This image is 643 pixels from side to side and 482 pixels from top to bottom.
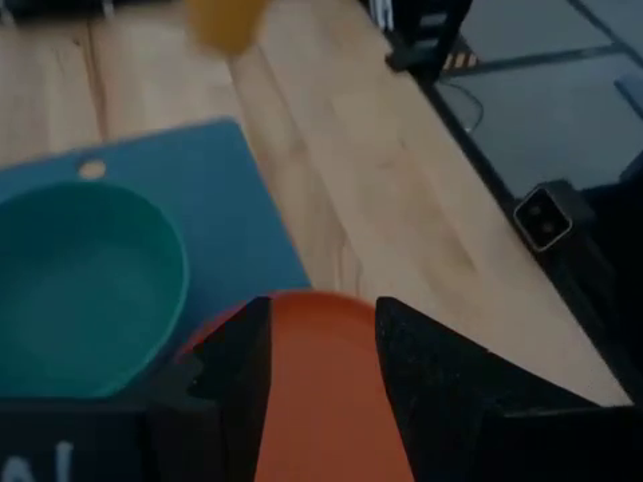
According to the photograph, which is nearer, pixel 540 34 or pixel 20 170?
pixel 20 170

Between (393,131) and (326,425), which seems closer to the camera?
(326,425)

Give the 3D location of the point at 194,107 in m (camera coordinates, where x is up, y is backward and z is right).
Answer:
(0.137, -0.440, -0.131)

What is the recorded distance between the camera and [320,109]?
46.1 centimetres

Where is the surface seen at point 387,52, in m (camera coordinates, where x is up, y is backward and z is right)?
(0.226, -0.529, 0.079)

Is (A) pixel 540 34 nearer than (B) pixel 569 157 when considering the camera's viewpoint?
No

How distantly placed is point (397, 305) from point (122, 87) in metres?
0.447

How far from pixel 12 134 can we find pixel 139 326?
0.255 m

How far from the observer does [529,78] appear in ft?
6.671

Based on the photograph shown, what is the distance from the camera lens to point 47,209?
28.1 cm

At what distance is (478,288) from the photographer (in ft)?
1.193

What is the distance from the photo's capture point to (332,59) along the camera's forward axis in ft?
1.675

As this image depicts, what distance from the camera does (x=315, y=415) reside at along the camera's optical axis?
0.910 ft

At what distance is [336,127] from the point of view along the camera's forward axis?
1.471 ft

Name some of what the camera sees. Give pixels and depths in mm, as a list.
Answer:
- plate (323,403): 282 mm

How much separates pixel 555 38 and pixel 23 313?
267.4 centimetres

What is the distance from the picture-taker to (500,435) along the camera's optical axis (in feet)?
0.188

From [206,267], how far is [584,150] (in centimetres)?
189.4
